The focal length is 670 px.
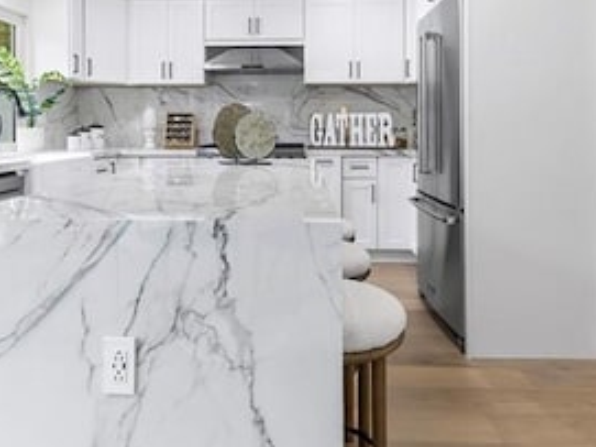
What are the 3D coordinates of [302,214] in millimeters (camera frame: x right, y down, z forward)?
(8, -23, 1377)

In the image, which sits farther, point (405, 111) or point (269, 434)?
point (405, 111)

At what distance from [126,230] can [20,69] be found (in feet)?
12.1

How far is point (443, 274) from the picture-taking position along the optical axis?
12.4 ft

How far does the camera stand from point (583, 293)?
3340 millimetres

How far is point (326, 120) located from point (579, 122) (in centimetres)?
308

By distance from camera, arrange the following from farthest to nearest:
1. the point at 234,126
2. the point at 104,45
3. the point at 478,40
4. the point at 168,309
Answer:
the point at 104,45 > the point at 478,40 > the point at 234,126 > the point at 168,309

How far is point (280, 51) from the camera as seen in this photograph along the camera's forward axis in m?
5.72

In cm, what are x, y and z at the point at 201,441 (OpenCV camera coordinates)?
(-20, 43, 139)

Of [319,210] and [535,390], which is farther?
[535,390]

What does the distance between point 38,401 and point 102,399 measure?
131 mm

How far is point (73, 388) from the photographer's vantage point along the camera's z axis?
139cm

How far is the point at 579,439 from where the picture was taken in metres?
2.53

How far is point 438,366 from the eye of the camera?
3278 mm

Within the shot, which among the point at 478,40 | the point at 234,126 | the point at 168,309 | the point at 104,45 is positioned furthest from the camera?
the point at 104,45

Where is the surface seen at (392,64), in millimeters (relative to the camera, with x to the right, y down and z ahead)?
(816, -1385, 5737)

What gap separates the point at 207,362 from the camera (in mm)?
1374

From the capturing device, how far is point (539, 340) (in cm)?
338

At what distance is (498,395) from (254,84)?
393 cm

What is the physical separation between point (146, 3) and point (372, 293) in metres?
4.67

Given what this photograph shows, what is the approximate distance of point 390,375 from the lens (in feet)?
10.4

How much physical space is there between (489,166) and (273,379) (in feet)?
7.33

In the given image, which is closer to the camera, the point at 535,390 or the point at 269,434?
the point at 269,434
